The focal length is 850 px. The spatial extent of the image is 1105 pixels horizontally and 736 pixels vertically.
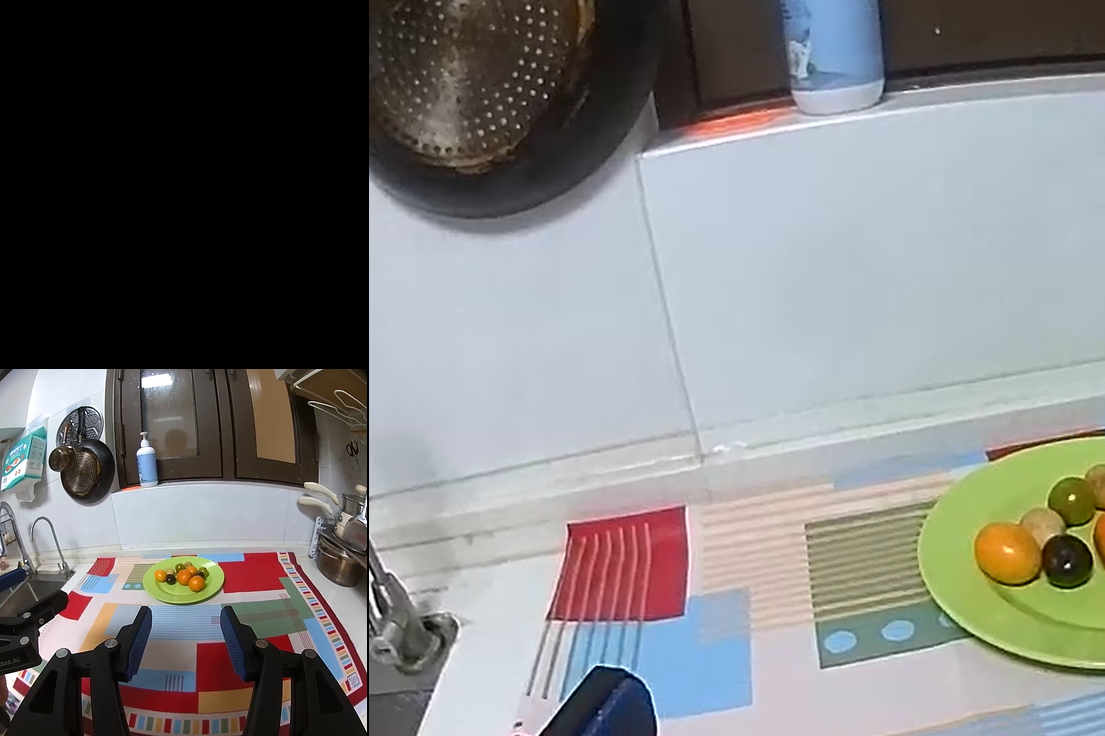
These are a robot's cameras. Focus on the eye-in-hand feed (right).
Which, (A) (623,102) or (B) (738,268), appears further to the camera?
(B) (738,268)

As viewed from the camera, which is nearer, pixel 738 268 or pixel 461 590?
pixel 738 268

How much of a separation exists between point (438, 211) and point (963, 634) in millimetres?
401

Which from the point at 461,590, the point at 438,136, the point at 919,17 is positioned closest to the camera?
the point at 438,136

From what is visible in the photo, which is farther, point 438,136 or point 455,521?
point 455,521

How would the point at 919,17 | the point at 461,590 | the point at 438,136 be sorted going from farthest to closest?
the point at 461,590
the point at 919,17
the point at 438,136

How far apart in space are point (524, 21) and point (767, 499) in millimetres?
331

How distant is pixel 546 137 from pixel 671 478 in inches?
9.34

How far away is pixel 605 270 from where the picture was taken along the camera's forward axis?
53.5 centimetres

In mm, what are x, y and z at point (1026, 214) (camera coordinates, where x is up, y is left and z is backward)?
(99, -179, -506)

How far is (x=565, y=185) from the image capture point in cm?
50.5

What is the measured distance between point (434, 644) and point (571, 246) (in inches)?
10.83

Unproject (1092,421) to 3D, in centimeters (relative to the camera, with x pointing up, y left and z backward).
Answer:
(-3.6, -23.9, -53.7)

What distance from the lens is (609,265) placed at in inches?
21.02

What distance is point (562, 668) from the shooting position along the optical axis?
17.63 inches

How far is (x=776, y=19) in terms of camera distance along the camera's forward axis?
0.535 m

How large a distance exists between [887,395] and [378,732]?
16.08 inches

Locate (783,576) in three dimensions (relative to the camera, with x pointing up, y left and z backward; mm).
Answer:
(-124, -25, -497)

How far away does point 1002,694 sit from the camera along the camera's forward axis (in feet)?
1.193

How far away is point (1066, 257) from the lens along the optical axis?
51.5 cm

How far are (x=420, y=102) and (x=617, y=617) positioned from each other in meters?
0.322

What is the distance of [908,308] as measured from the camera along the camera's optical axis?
1.755ft

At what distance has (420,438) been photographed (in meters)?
0.585
